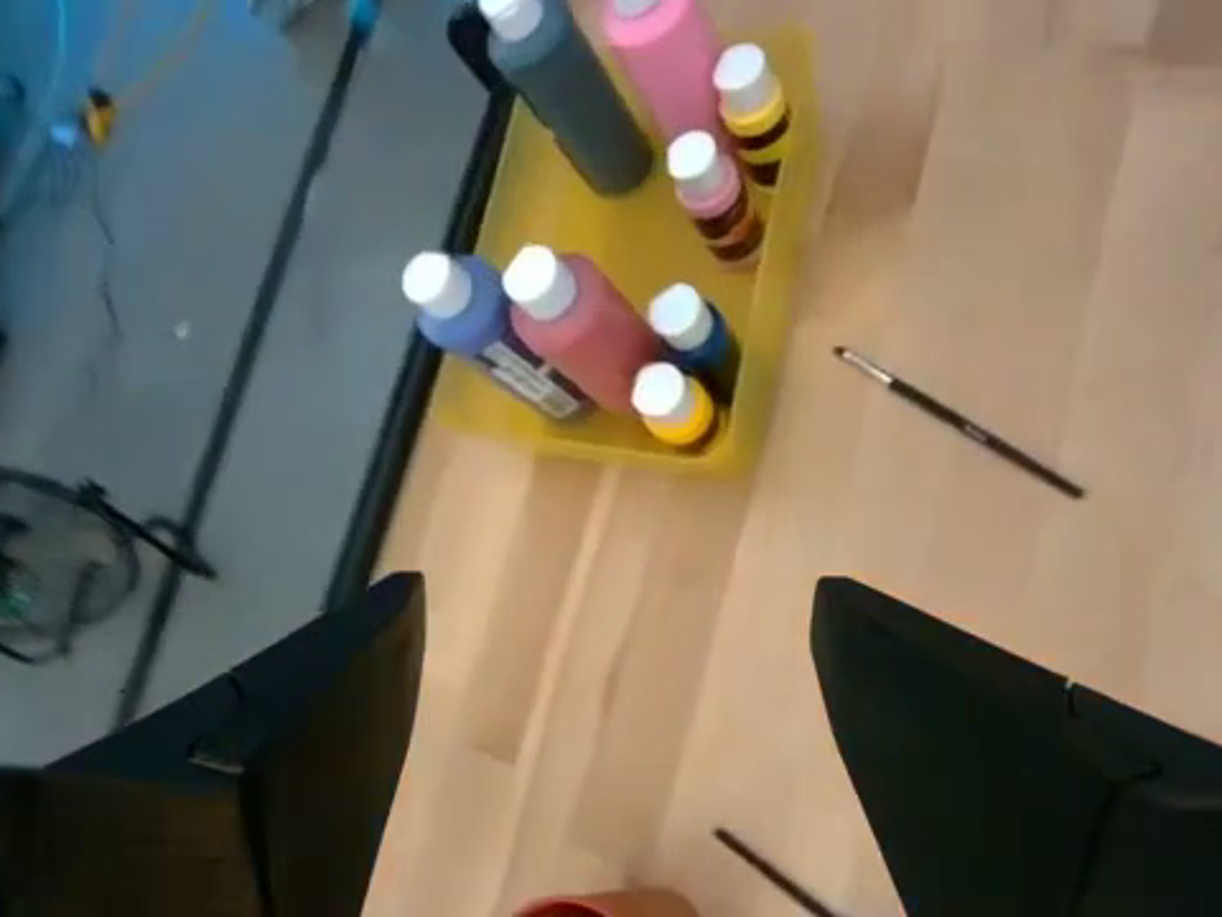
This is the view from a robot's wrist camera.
What would a ruler say the yellow-ochre paint bottle at pixel (754, 113) is, lengthwise? Give it in inches.
about 2.9 inches
Estimate depth: the white cap at pixel (540, 284). Give it in inches.
about 14.3 inches
Does the width of the yellow-ochre paint bottle at pixel (754, 113) exceed 3 inches?
no
